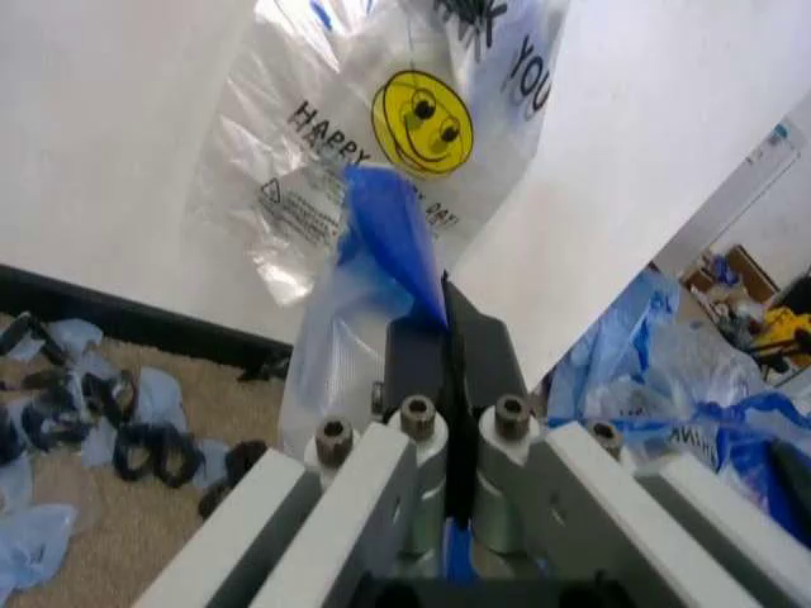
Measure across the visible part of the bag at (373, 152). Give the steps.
Physical span ≈ 34.3 cm
Edges: (202, 152), (534, 152)
Span in pixels = 534 - 202 = 332 px
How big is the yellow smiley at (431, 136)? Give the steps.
Physical span ≈ 9.9 cm
Edges: (384, 85), (458, 165)
Span in pixels = √((458 - 384)² + (165 - 85)²) = 109 px
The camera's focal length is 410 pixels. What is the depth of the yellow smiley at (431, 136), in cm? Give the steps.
Distance from the camera = focal length · physical span / span in pixels = 410 · 9.9 / 109 = 37.2 cm
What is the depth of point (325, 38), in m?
0.324
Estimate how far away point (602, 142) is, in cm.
51.6
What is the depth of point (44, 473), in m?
0.385
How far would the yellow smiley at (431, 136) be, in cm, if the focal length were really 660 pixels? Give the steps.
Distance from the camera = focal length · physical span / span in pixels = 660 · 9.9 / 109 = 59.9 cm
